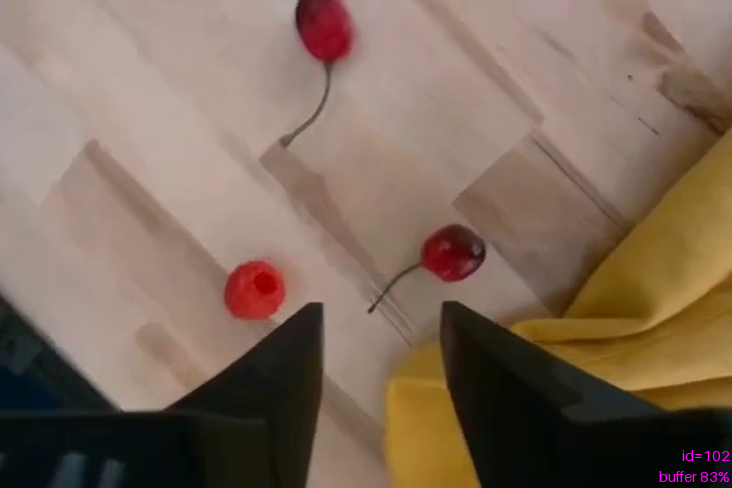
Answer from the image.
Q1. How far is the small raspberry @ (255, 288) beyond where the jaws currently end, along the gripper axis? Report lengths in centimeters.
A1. 5.5

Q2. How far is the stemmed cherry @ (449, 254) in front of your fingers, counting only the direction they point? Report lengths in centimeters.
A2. 4.6

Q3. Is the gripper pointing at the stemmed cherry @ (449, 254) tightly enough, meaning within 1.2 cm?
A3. No.

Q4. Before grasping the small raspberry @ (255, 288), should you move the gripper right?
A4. No.

